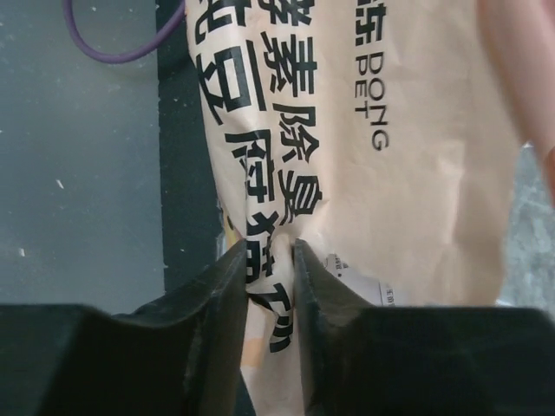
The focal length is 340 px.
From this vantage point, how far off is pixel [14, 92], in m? around 0.300 m
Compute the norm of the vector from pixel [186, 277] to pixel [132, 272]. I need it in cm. around 4.9 cm
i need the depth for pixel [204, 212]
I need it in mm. around 279 mm
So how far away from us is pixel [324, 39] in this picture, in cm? around 15.0 cm
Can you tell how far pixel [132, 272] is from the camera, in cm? around 28.8 cm
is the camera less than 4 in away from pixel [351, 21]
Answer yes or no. no
